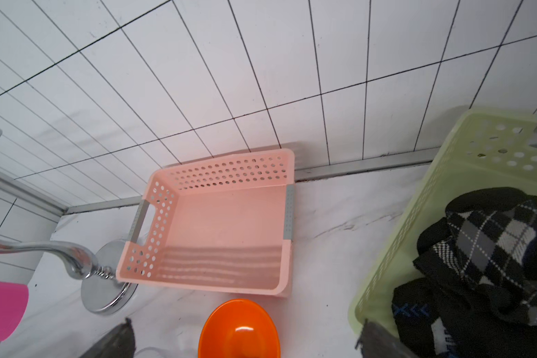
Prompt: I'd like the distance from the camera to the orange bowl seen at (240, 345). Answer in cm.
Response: 32.7 centimeters

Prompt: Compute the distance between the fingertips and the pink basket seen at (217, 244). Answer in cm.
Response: 34.6 centimeters

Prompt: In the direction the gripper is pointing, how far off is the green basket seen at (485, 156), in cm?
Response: 24.0 centimeters

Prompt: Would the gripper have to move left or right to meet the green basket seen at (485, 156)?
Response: right

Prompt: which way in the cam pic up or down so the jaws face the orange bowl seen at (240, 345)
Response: down

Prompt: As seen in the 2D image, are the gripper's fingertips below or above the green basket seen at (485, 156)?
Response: below

